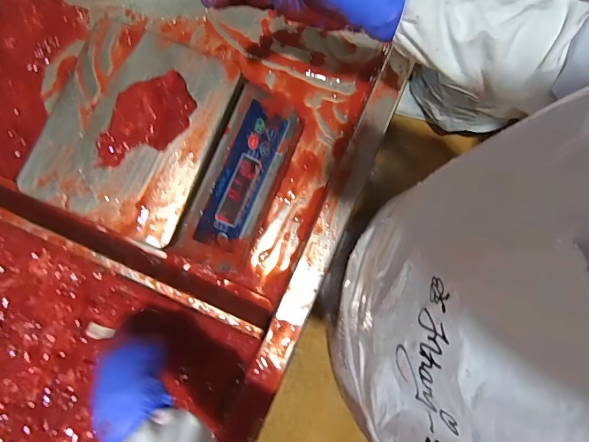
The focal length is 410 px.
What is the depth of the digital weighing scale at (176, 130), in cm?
51.0
